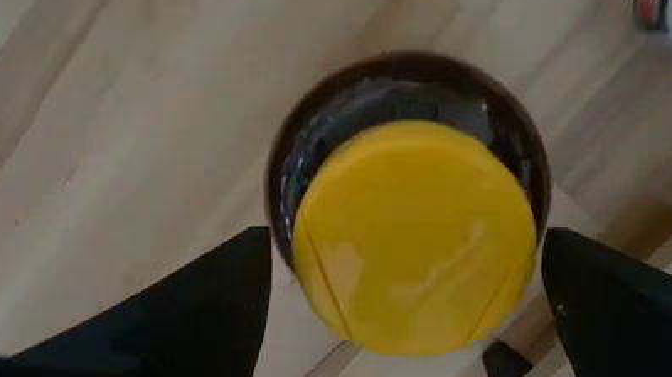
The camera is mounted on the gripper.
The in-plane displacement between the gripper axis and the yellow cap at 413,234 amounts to zero centimetres to the left and one centimetre up.
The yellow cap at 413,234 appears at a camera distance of ten centimetres.
